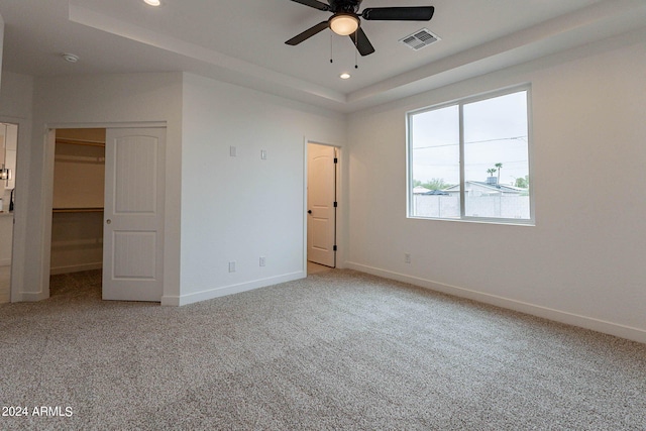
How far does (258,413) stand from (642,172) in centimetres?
355

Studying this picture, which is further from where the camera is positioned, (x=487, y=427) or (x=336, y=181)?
(x=336, y=181)

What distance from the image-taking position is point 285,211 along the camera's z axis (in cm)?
439

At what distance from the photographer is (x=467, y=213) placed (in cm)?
379

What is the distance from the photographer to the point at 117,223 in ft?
11.4

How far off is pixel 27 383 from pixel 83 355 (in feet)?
1.15

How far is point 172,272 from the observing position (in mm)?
3385

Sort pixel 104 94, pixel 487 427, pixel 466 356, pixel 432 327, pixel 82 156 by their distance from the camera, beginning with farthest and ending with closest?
pixel 82 156
pixel 104 94
pixel 432 327
pixel 466 356
pixel 487 427

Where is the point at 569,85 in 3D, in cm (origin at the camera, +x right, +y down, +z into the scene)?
(244, -129, 290)

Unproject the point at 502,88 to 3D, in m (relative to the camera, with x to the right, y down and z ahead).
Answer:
(2.07, -1.47, 3.38)

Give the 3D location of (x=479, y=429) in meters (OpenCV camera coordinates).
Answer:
(0.82, 1.12, 1.53)

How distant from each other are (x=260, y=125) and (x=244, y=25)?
142 cm

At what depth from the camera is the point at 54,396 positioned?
5.76 feet

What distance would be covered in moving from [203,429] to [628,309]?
349 cm

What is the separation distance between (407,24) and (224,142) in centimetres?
244

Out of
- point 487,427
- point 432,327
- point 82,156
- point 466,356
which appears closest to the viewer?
point 487,427

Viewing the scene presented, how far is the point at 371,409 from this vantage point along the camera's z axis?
1676 millimetres

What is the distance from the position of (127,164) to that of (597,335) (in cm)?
516

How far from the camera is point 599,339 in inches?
101

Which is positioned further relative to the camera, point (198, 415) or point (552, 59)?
point (552, 59)

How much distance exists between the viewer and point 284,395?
70.7 inches

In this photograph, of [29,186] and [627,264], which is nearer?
[627,264]

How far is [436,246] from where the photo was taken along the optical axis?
4.01m
